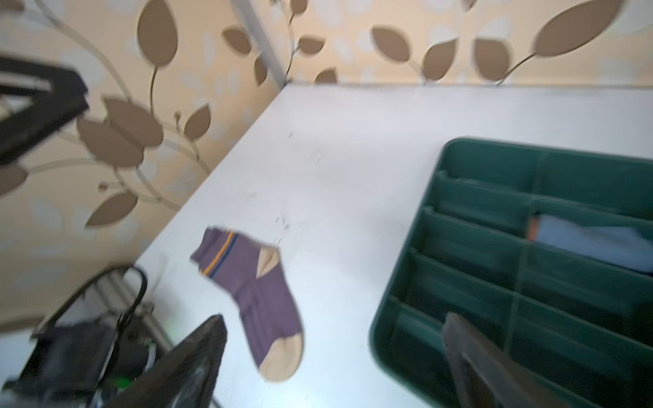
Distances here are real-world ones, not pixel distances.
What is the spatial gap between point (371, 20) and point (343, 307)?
592 millimetres

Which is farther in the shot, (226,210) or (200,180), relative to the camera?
(200,180)

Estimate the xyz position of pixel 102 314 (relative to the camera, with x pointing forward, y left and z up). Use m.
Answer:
(0.501, 0.508, -0.238)

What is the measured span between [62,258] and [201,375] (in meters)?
0.696

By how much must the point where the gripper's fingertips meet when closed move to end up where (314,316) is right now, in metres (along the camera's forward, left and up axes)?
(0.260, 0.029, -0.121)

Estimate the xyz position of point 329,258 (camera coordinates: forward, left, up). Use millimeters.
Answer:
(397, 7, -98)

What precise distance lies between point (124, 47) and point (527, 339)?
86.1 centimetres

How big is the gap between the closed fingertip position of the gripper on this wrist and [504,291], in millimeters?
238

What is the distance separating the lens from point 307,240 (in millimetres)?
432

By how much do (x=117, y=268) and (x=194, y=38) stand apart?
0.588 m

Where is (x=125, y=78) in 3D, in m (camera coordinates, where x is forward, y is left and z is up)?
(0.518, 0.473, 0.254)

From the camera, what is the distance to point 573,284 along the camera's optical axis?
0.268m

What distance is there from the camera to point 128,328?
43.9cm

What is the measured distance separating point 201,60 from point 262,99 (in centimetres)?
22.0

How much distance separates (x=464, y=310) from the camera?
0.974 feet

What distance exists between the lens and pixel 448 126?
470 millimetres

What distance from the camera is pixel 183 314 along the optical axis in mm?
435

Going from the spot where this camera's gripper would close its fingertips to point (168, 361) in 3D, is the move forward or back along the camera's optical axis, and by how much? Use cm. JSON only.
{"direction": "back", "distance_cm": 2.5}

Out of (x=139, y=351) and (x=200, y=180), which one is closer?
(x=139, y=351)

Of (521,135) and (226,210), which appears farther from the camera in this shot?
(226,210)

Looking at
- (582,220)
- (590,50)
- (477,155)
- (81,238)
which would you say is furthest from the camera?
(81,238)

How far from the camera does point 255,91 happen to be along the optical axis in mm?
793

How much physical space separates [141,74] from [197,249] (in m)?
0.409

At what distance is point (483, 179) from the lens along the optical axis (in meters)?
0.366

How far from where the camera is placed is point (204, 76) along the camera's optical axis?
649 mm

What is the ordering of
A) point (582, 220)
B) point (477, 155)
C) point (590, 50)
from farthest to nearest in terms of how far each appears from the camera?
point (590, 50) → point (477, 155) → point (582, 220)

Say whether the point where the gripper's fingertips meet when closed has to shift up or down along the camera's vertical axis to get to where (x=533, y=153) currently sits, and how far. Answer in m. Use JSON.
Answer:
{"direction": "up", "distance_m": 0.106}
